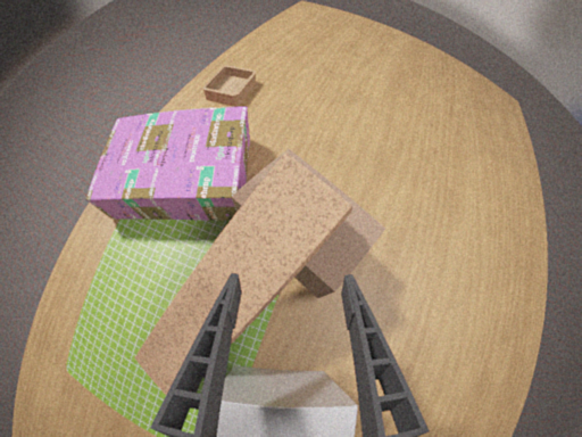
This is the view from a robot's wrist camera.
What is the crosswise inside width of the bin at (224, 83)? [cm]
6.3
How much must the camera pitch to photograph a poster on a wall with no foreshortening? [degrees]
68
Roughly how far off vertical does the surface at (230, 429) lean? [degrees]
90
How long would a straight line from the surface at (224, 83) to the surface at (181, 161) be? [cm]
23.7
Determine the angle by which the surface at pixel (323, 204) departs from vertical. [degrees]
64
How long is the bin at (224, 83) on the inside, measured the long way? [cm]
7.2
